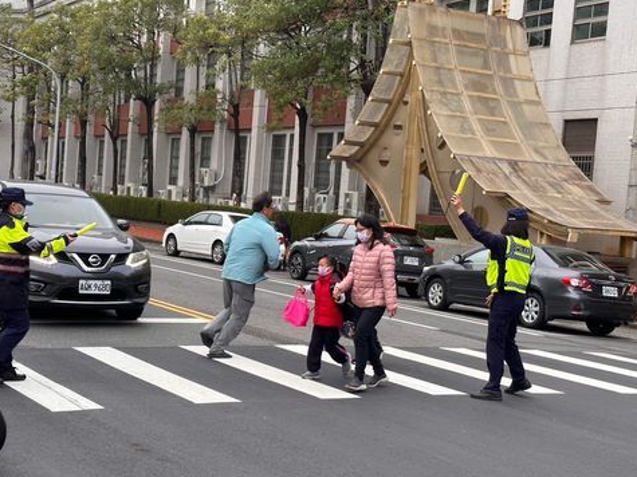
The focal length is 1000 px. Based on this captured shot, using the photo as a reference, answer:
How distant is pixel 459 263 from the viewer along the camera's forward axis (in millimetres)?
19859

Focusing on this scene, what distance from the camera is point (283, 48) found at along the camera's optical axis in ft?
102

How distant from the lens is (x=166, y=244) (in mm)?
30498

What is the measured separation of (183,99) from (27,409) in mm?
38131

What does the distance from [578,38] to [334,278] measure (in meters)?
21.3

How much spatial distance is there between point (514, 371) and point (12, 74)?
5564 cm

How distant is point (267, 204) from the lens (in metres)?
10.8

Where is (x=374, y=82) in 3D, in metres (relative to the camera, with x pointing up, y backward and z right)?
(4.53, -29.04, 1.63)

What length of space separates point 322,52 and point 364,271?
21.1 m

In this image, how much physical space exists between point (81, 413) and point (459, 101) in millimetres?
19923

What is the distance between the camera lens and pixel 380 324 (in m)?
15.6

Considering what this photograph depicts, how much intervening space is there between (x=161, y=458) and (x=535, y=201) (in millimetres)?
18455

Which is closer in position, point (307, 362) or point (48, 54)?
point (307, 362)

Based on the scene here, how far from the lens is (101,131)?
208ft

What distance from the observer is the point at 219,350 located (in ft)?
36.2

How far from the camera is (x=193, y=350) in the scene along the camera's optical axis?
1150 centimetres

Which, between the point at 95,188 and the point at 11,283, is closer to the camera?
the point at 11,283

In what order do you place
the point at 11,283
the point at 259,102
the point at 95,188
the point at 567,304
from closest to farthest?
the point at 11,283 → the point at 567,304 → the point at 259,102 → the point at 95,188

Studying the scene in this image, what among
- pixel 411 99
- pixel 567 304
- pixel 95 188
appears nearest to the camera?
pixel 567 304

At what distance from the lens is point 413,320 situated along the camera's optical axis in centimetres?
1715

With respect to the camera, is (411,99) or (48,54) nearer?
(411,99)

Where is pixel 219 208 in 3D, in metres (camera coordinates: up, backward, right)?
(1.17, -38.51, -3.84)

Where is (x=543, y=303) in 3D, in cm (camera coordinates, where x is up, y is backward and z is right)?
(-117, -1798, 403)
